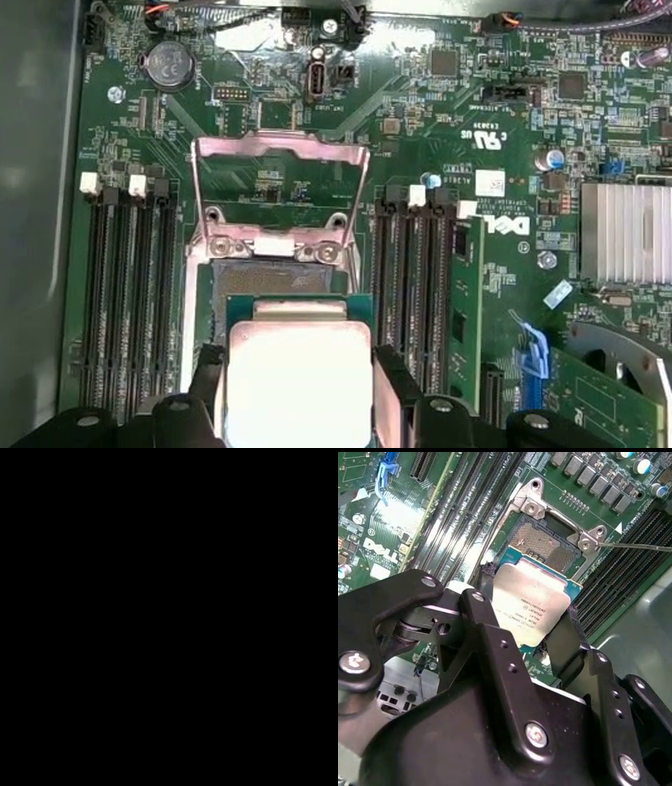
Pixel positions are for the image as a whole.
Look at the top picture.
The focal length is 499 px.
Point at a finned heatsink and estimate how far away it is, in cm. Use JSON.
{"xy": [628, 229], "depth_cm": 20.3}
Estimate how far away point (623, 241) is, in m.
0.205
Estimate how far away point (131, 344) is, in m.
0.214
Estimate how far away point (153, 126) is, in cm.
22.3
